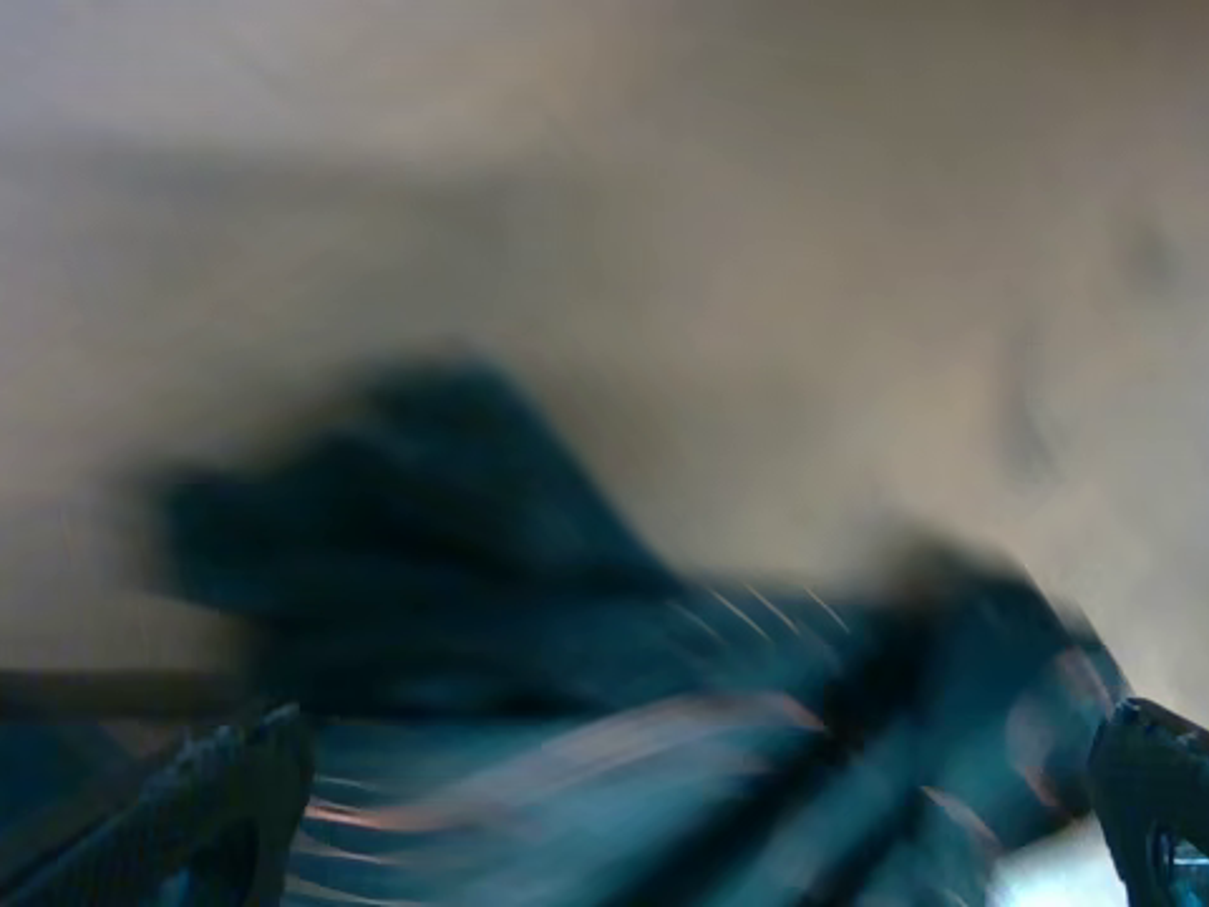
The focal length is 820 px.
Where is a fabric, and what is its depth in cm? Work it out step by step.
Position in the image: (620, 731)
Edge pixels: (258, 636), (1089, 636)
Span in the image = 1089 - 258 = 831 px
Real span ≈ 25.7 cm
Depth = focal length · real span / span in the image = 820 · 25.7 / 831 = 25.4 cm
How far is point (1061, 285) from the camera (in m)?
0.300
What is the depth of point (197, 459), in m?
0.254
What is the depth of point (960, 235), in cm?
30.3
